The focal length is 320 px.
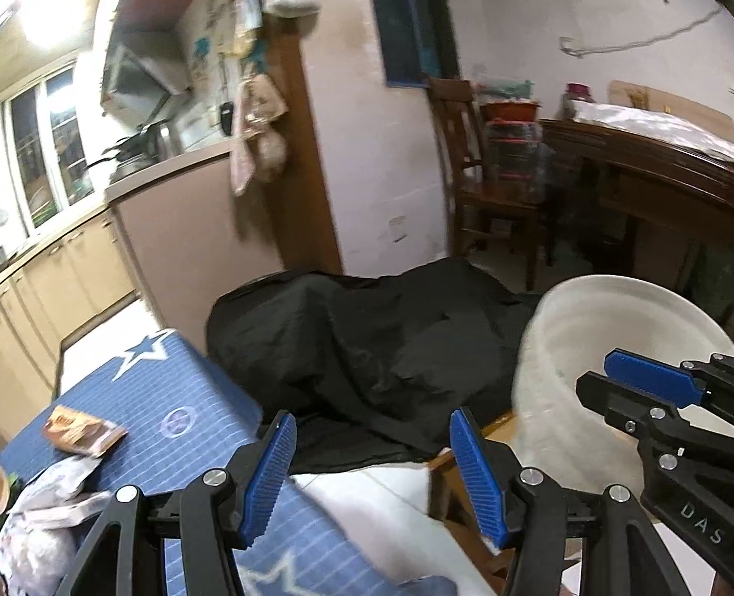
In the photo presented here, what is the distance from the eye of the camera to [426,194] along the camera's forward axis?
1288 mm

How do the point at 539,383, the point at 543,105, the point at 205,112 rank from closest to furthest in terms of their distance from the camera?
the point at 539,383 → the point at 205,112 → the point at 543,105

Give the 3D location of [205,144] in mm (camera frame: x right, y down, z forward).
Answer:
(-765, -754, 1263)

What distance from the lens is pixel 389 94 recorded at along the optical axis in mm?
986

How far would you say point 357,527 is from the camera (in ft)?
1.905

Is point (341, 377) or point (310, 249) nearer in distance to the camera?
point (341, 377)

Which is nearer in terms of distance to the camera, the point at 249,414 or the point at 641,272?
the point at 249,414

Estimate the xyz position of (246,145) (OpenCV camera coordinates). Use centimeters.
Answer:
(-34.2, -44.2, 79.6)

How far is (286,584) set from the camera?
0.135 metres

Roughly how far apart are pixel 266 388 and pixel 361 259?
0.559 meters

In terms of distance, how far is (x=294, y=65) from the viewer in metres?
0.705

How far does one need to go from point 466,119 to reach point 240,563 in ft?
5.489

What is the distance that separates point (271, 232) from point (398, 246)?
48.7cm

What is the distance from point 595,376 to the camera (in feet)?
0.365

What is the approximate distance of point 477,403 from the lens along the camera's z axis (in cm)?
63.8

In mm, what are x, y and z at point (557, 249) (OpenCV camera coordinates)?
(974, -272, 1426)

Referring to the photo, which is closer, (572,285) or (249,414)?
(572,285)

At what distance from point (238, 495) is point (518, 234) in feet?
5.603

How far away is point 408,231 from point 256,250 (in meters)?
0.595

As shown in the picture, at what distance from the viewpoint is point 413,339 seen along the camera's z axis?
86.4cm

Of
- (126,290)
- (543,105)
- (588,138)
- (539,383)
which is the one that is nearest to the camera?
(539,383)

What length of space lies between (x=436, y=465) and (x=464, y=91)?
59.60 inches

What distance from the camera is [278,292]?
866 mm
